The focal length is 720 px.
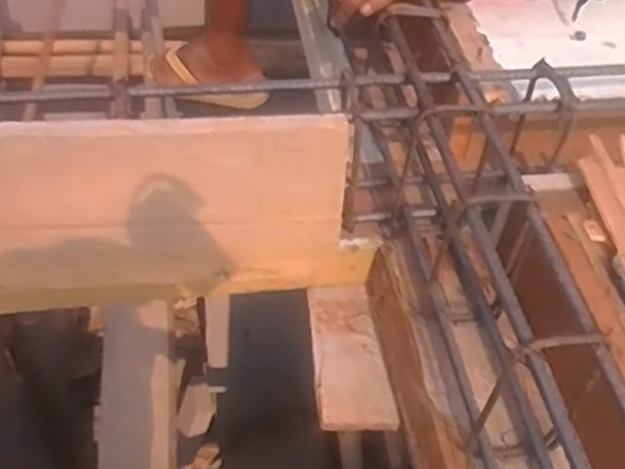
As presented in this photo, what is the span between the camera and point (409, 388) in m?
0.61

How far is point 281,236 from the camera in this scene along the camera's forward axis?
0.61 metres

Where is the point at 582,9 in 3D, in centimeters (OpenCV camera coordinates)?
(29.4, -24.5, 80.2)

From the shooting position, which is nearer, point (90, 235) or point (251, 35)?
point (90, 235)

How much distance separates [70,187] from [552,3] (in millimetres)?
572

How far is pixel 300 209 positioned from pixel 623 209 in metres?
0.27

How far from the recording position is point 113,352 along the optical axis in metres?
1.79

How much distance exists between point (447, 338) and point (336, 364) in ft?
0.40

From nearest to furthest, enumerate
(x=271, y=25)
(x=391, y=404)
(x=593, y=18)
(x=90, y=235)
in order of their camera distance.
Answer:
1. (x=90, y=235)
2. (x=391, y=404)
3. (x=593, y=18)
4. (x=271, y=25)

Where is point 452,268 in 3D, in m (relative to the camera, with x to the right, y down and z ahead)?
(0.129, 0.031, 0.668)

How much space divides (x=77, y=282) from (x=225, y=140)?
0.21 metres

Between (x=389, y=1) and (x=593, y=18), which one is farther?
(x=593, y=18)

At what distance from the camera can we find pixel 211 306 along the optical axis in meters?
2.83

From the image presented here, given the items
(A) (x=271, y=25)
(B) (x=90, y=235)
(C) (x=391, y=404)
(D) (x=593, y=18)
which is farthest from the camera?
(A) (x=271, y=25)

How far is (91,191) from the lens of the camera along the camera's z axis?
0.57 meters

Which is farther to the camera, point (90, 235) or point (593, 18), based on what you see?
point (593, 18)

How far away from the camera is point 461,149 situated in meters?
0.75

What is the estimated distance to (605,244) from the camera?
1.979 feet

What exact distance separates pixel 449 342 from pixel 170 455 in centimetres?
110.5

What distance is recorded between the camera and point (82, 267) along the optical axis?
0.62 m

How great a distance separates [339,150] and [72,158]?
205 millimetres

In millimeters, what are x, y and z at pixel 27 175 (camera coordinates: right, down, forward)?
(-218, -46, 547)

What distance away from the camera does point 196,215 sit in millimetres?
589
